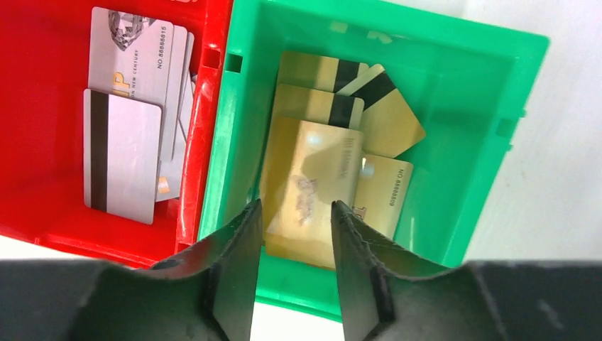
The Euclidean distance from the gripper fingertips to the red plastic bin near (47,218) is 16.3 centimetres.
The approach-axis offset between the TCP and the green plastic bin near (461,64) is 4.5 centimetres.
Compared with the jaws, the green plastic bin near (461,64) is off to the right.
